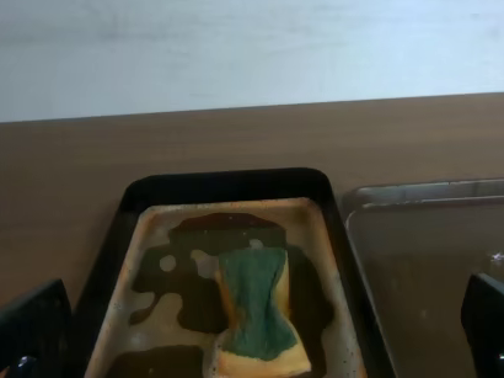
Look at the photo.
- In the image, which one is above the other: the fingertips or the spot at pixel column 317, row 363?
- the fingertips
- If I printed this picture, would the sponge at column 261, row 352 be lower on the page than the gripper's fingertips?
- yes
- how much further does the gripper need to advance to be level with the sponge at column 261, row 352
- 9.5cm
